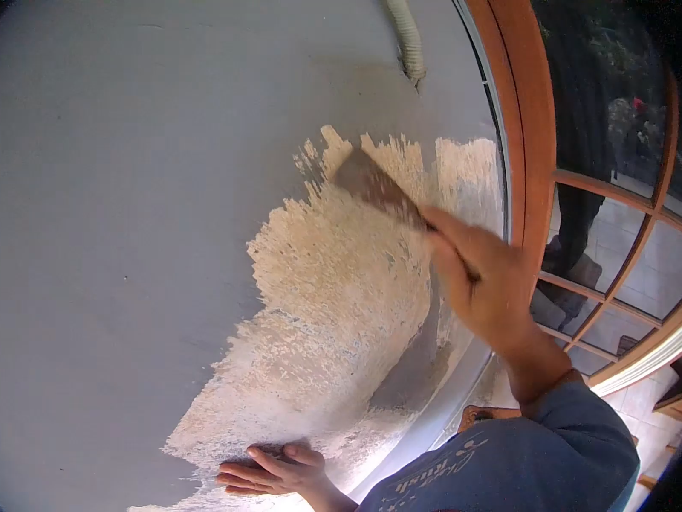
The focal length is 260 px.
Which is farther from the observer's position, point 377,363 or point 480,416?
point 480,416

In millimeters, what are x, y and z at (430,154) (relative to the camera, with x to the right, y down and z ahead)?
(105, -117, 275)

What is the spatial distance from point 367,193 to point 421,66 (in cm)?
15.2

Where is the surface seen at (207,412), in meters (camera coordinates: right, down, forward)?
(-0.106, 0.127, 0.165)

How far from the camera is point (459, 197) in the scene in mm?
354

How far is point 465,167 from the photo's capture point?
348 mm

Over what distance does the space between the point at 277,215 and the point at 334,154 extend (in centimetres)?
6.4

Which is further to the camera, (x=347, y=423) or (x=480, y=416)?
(x=480, y=416)

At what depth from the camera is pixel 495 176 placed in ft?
1.509

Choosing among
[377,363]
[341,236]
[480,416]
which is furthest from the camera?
[480,416]

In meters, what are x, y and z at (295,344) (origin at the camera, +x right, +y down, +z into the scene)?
(-0.038, 0.076, 0.213)

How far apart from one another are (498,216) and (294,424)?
588mm

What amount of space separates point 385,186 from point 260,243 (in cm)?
9.9

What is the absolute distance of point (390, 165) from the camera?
0.232 metres

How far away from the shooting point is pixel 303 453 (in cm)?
25.6

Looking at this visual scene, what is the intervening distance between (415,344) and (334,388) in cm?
17.0

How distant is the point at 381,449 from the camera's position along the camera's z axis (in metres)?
0.514

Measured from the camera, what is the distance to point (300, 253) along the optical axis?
191 millimetres

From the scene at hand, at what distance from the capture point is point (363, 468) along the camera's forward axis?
0.491 metres

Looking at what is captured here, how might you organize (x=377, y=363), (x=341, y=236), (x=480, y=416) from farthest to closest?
1. (x=480, y=416)
2. (x=377, y=363)
3. (x=341, y=236)

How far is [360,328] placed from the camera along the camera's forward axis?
27.1cm

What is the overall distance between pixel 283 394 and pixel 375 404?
216mm
